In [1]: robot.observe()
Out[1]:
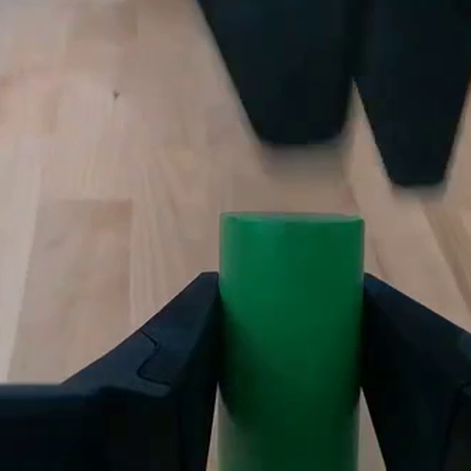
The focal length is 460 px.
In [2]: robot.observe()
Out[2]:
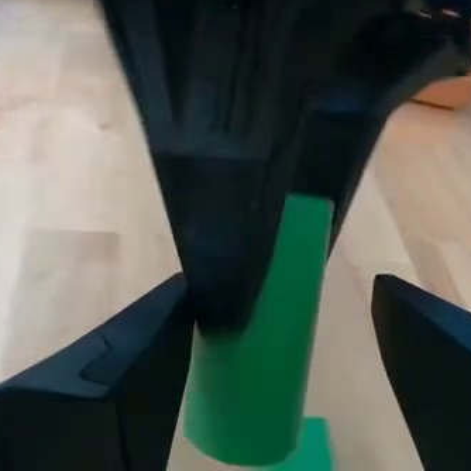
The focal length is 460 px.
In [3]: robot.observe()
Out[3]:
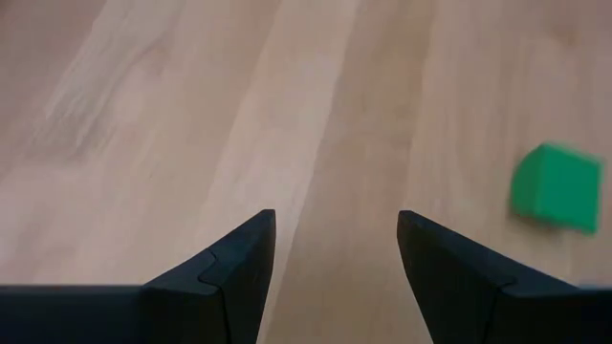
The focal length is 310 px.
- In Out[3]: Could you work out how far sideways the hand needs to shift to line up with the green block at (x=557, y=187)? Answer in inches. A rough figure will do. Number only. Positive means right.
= +4
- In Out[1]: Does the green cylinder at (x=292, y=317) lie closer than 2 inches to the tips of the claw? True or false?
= True.
